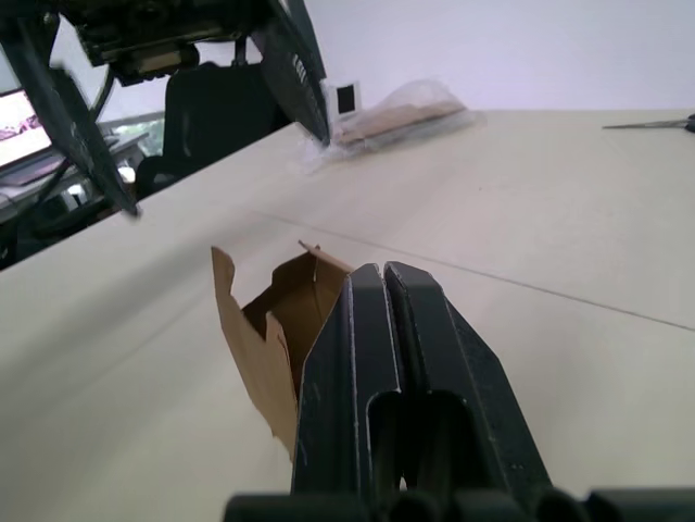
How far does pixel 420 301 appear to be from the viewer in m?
0.073

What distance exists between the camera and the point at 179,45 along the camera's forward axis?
0.197 metres

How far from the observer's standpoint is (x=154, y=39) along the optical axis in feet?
0.628

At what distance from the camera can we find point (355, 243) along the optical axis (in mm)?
457

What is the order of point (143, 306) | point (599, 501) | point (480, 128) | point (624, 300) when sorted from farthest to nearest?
point (480, 128), point (143, 306), point (624, 300), point (599, 501)

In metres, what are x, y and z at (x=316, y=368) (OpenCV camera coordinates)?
(-0.005, 0.016, 0.065)

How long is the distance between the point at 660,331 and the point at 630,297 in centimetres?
3.7

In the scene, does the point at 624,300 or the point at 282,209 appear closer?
the point at 624,300

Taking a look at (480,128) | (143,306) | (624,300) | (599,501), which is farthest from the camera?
(480,128)

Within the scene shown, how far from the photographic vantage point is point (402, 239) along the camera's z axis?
44.0cm

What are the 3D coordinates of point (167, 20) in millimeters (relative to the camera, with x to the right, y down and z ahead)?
(-80, -108, 190)

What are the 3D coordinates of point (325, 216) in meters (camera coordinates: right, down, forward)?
(-0.026, -0.054, 0.527)

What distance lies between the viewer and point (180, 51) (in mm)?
199

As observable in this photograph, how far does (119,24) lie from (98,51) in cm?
1.5

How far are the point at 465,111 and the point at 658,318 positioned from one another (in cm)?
49.0

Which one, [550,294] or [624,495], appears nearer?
[624,495]

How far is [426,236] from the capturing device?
1.432 feet

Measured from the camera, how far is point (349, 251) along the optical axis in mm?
444

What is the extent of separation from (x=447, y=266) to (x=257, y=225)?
0.267 m

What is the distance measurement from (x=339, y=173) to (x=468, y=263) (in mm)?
309

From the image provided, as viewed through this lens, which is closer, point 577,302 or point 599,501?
point 599,501

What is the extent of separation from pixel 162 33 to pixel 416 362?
19.8cm

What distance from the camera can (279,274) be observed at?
22.2 centimetres
